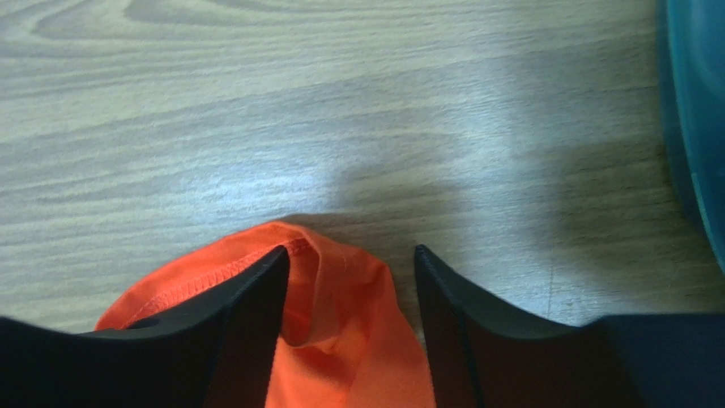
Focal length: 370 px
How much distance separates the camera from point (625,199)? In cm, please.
14.0
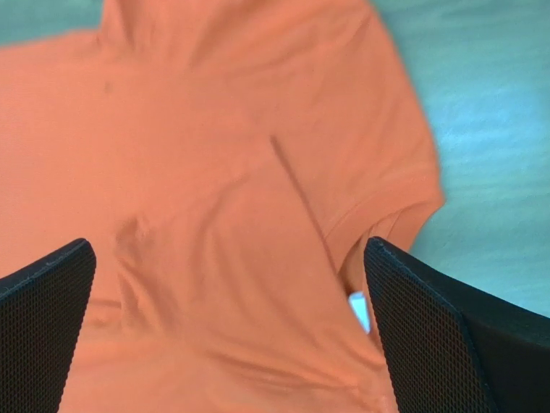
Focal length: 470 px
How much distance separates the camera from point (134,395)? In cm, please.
38.9
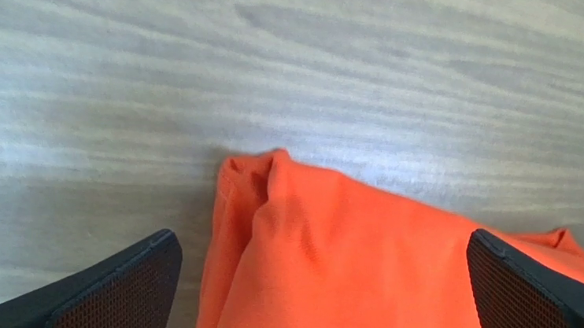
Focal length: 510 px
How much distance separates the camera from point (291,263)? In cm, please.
19.8
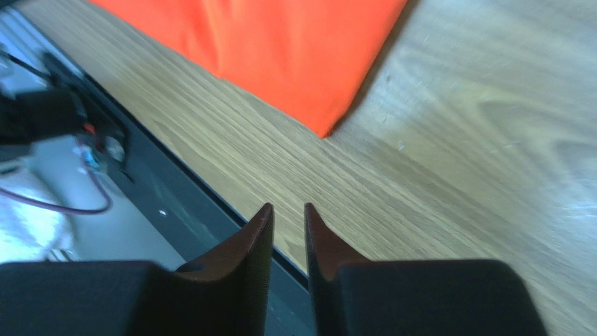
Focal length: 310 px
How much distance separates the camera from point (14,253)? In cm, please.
55.5
